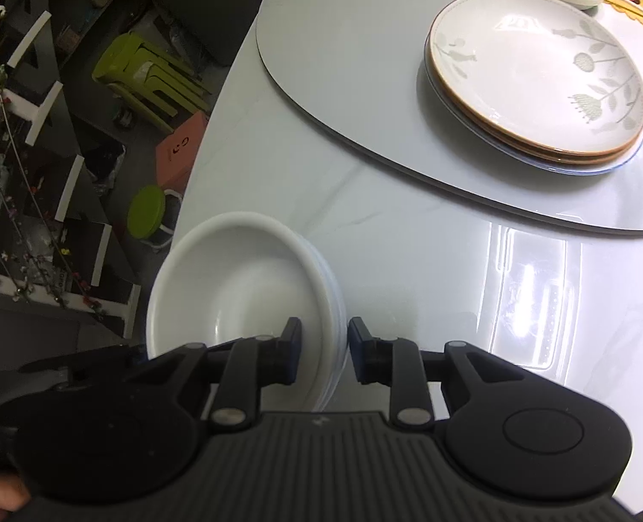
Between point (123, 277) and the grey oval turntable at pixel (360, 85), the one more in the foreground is the grey oval turntable at pixel (360, 85).
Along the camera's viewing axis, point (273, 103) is 332 mm out.
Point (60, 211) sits 821 mm from the camera.
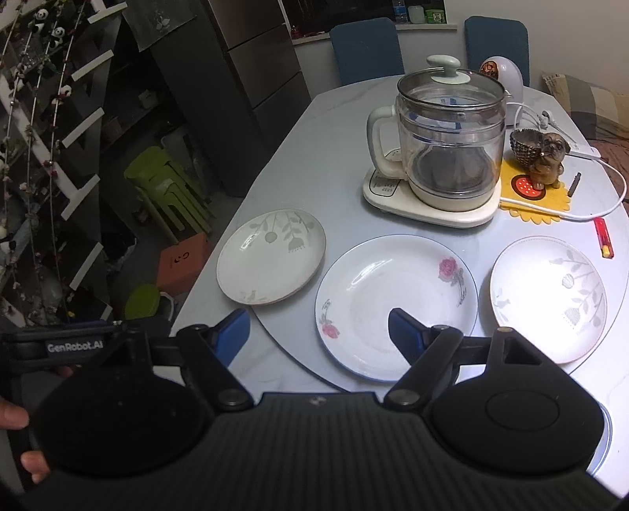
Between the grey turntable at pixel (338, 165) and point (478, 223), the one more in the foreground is point (478, 223).
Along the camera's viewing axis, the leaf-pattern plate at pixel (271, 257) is 487 mm out.
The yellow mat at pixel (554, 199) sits 394 mm from the camera.
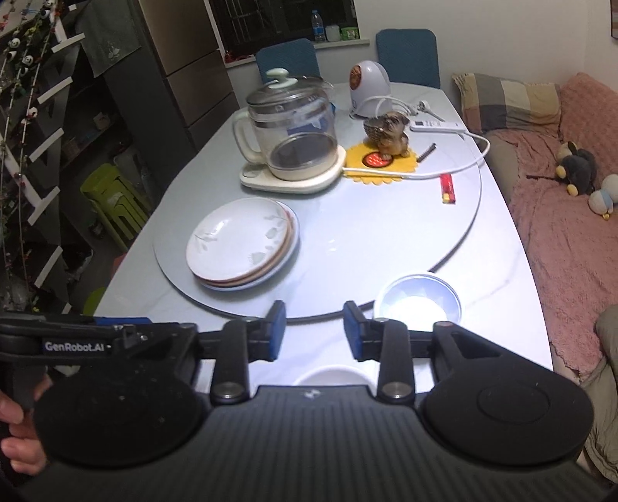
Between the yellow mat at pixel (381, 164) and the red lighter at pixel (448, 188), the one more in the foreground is the red lighter.
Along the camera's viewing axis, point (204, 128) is 1592 mm out.
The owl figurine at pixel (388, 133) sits 558 mm from the camera.
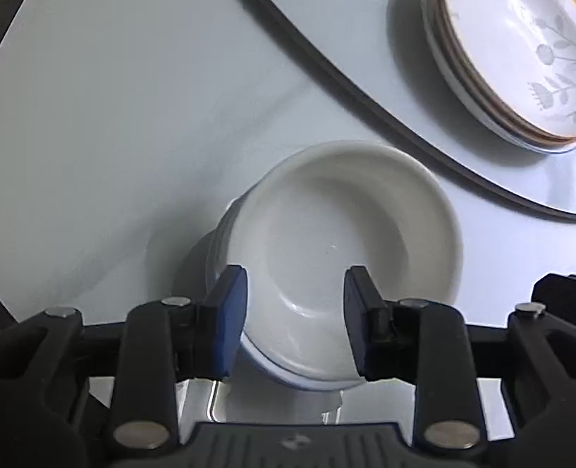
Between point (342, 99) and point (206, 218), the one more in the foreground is point (206, 218).
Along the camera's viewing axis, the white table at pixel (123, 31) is 331 mm out.
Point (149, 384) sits 78 mm from the camera.
